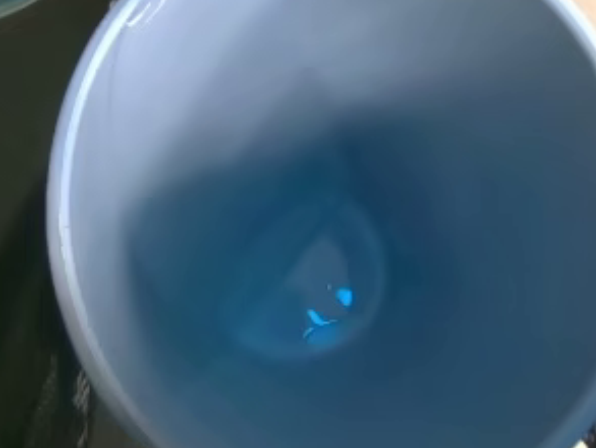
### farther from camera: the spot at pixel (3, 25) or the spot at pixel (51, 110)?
the spot at pixel (51, 110)

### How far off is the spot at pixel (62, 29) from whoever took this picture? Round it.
0.25 meters

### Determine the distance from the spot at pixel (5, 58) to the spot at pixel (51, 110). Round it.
0.04 meters

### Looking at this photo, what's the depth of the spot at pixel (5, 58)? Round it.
0.24 meters

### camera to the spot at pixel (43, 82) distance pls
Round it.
0.26 meters

